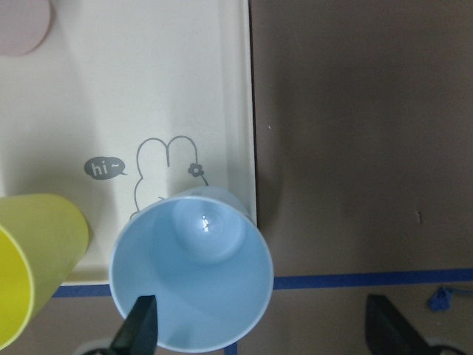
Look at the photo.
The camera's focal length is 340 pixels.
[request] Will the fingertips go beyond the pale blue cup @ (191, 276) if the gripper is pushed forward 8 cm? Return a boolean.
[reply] true
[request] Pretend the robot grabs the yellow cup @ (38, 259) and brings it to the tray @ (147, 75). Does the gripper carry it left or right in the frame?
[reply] right
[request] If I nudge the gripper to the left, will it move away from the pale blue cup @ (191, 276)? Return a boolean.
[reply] false
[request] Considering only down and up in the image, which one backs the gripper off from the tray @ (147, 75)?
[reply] down
